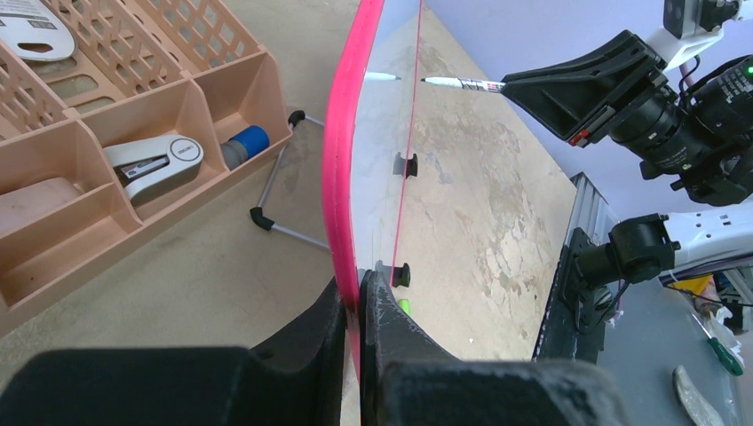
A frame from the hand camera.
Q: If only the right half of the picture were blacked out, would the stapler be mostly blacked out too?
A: no
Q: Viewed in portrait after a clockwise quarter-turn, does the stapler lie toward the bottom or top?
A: top
